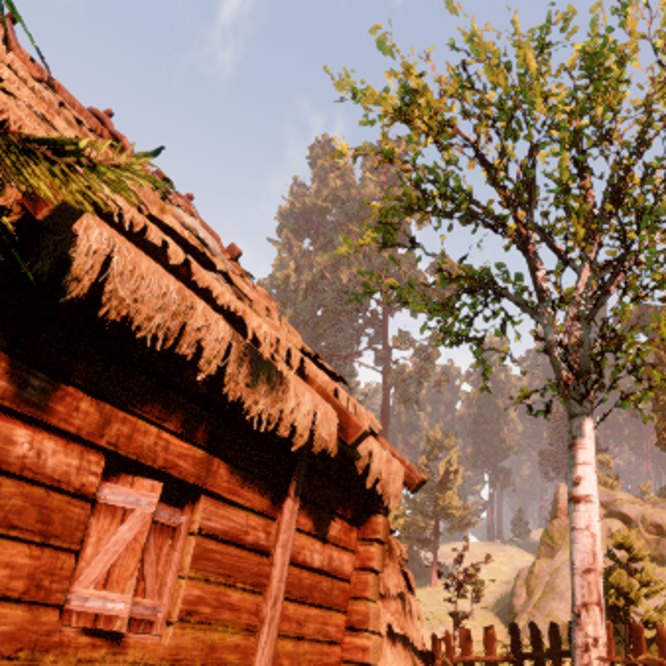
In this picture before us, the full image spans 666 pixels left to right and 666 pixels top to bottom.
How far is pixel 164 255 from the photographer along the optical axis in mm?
5763

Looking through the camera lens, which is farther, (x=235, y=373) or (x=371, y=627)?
(x=371, y=627)

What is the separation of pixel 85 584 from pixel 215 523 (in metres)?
1.38

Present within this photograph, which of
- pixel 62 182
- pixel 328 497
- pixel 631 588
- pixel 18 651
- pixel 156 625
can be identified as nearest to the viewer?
pixel 62 182

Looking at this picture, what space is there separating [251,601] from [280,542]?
0.66 meters

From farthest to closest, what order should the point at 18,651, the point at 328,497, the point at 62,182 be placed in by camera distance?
the point at 328,497 > the point at 18,651 > the point at 62,182

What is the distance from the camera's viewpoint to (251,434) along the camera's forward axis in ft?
20.9

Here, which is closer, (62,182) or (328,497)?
(62,182)

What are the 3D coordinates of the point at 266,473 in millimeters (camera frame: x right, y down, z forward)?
(-671, 1482, 6479)

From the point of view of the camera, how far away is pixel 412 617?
10.0 m

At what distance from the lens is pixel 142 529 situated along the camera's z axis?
488cm

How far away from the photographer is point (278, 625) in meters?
6.38

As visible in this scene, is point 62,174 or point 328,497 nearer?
point 62,174

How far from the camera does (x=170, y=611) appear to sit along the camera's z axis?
5.20 m

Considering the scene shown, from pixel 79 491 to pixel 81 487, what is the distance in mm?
31

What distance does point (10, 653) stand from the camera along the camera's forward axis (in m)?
3.92

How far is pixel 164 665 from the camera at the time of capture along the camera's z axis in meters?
4.98

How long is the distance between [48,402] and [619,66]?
35.9 feet

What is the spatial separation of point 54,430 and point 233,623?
2.65m

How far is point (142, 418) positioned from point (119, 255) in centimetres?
135

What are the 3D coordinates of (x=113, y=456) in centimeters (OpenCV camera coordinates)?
(-165, 95, 483)

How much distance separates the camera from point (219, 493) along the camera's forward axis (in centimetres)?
576

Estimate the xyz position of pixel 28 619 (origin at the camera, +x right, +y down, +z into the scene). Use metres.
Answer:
(-1.95, 1.86, 4.05)
